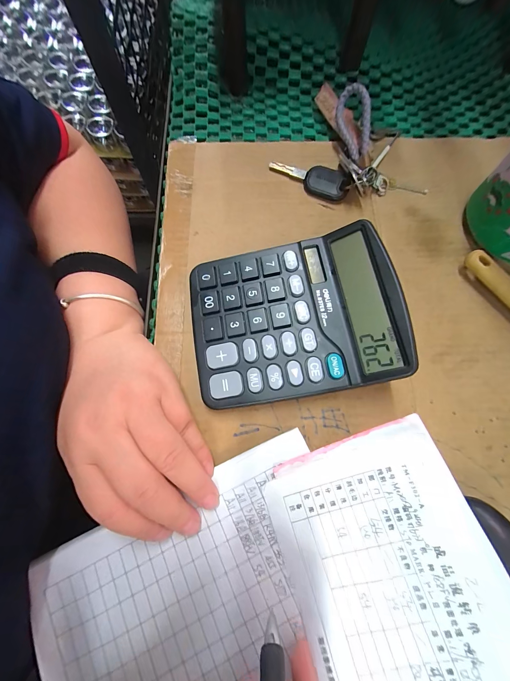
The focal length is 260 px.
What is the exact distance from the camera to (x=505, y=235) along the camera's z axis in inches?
8.18

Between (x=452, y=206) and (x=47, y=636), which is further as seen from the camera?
(x=452, y=206)

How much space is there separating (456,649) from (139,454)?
192 mm

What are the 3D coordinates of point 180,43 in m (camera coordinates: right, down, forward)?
(-0.081, -0.322, 0.279)

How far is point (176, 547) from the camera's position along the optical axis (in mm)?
160

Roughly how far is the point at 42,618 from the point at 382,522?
20.5 cm

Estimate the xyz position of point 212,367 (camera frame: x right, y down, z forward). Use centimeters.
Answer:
(-3.1, 1.9, 18.4)

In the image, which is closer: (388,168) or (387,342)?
(387,342)

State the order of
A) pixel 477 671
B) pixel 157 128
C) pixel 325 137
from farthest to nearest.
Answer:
pixel 157 128
pixel 325 137
pixel 477 671

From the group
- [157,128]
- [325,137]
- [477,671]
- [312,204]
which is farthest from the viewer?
[157,128]

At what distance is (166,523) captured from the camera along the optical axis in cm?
14.7

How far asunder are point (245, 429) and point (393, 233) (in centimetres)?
21.4

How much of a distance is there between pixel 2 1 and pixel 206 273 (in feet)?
4.742

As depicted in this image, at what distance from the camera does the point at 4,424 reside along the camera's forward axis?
0.412 feet

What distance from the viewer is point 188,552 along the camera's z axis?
159 millimetres

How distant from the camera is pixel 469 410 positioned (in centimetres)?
19.5

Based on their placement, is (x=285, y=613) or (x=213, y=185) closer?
(x=285, y=613)

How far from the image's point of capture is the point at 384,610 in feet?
0.468

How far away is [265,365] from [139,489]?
0.337 feet

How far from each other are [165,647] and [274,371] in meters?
0.168

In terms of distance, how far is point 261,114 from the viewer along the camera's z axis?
28.1 centimetres

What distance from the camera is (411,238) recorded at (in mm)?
234

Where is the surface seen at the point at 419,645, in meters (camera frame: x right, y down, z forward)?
(0.087, 0.161, 0.136)
